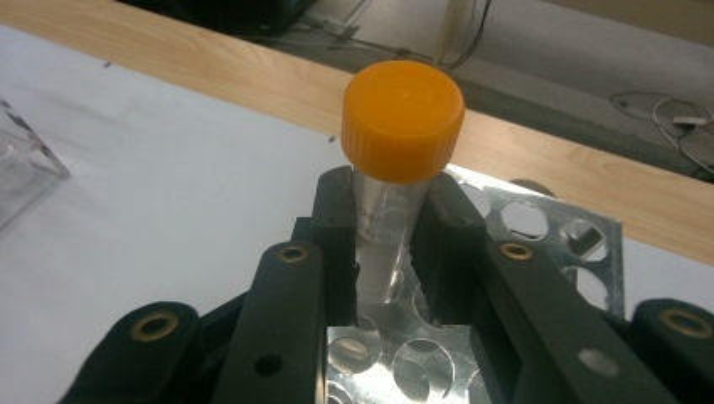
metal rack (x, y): (546, 229)
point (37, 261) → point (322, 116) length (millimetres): 209
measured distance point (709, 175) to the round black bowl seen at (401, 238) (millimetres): not in frame
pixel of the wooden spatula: not in this picture
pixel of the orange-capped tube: (401, 118)
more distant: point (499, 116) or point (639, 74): point (639, 74)
